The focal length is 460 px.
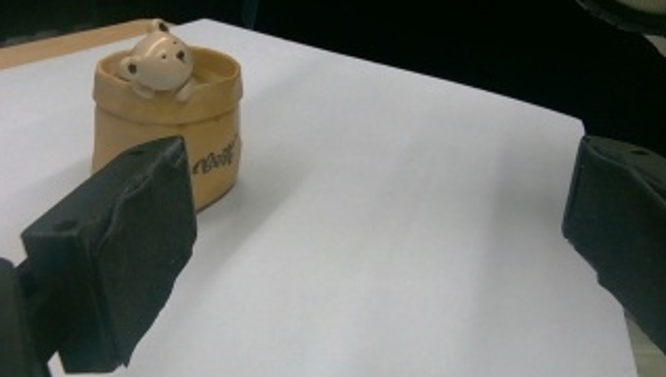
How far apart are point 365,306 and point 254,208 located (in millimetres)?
98

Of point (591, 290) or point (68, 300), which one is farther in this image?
point (591, 290)

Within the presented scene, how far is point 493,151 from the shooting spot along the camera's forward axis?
1.299 ft

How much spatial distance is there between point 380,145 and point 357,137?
21 mm

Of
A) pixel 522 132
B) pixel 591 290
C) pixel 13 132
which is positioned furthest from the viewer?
pixel 522 132

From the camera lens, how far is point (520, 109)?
497 millimetres

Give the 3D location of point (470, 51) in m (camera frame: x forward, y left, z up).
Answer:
(0.761, -0.234, 0.234)

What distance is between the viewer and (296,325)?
0.702 feet

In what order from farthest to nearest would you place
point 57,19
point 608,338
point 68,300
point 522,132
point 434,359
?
point 57,19 > point 522,132 > point 608,338 > point 434,359 > point 68,300

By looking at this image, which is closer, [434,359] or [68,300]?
[68,300]

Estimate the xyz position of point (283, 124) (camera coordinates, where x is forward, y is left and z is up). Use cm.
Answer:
(38.7, 4.1, 5.4)

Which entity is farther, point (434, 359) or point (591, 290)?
point (591, 290)

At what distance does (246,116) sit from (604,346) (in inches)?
11.92

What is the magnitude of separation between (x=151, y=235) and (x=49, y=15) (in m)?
2.67

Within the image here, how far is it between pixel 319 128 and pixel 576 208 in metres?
0.31

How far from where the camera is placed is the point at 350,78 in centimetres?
50.7

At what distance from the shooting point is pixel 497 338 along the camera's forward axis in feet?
0.73

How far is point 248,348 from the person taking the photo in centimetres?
20.0

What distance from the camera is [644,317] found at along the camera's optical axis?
0.252 feet

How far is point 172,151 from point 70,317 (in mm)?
32

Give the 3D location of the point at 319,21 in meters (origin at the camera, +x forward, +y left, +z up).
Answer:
(0.888, 0.026, 0.328)

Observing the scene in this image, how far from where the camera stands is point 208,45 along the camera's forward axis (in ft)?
1.76

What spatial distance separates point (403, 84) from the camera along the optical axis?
1.682 ft
